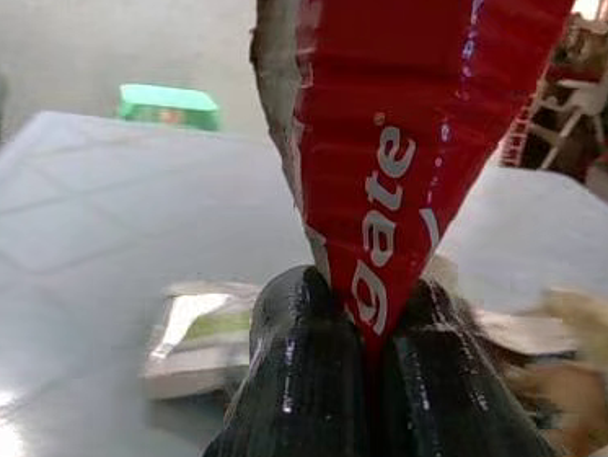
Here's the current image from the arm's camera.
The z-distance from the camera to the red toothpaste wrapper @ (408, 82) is 7.3 centimetres.
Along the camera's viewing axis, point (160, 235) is 55.1 centimetres out.
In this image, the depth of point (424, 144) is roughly 7.2 centimetres.
